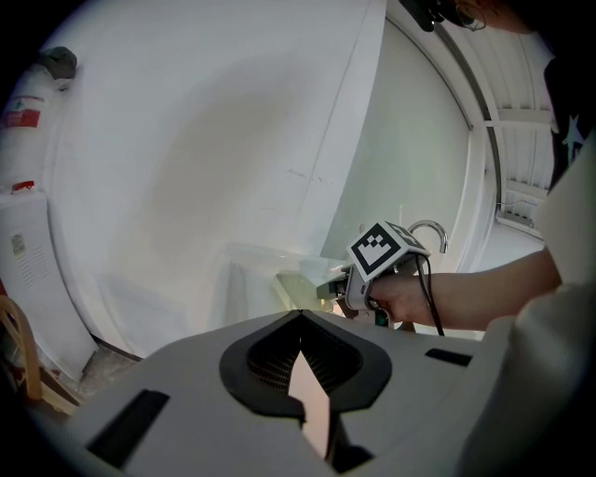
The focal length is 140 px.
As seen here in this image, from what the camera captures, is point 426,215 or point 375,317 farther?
point 426,215

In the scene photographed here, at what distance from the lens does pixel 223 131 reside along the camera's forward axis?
0.23 metres

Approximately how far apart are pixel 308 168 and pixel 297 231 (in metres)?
0.15

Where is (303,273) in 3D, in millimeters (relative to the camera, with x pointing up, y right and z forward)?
(-89, 12, 350)

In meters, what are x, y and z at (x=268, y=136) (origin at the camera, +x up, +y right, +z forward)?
(0.216, -0.063, 0.256)

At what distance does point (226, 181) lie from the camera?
0.864ft

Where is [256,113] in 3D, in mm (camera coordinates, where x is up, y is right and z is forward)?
(263, -88, 230)

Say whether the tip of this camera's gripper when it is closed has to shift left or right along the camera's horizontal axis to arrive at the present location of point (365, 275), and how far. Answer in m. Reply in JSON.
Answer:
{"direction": "right", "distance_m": 0.074}

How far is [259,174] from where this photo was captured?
0.28 metres

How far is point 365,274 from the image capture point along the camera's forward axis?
160 mm

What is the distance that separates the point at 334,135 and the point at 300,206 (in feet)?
0.65

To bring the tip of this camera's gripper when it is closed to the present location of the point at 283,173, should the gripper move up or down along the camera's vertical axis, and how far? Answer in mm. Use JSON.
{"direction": "up", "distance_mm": 196}

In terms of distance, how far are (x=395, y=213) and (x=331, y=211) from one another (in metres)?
0.49

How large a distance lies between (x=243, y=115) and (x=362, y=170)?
1.503 ft

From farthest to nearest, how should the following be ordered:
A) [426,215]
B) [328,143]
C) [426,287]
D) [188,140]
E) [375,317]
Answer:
[426,215] > [328,143] > [188,140] > [375,317] > [426,287]

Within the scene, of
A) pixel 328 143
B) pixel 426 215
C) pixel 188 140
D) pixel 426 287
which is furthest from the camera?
pixel 426 215

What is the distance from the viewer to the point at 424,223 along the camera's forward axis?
35.1cm

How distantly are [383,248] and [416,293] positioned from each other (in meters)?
0.07

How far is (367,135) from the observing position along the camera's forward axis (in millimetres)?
454

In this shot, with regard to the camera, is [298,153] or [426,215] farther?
[426,215]

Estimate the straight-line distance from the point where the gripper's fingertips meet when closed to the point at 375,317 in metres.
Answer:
0.11

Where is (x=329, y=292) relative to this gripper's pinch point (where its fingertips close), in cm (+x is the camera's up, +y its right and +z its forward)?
(-4.0, 4.5, 12.2)

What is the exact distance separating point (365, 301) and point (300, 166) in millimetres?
291

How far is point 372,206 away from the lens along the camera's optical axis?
567 millimetres

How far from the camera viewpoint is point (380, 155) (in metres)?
0.50

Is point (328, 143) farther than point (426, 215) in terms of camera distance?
No

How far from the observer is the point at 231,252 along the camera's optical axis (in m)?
0.30
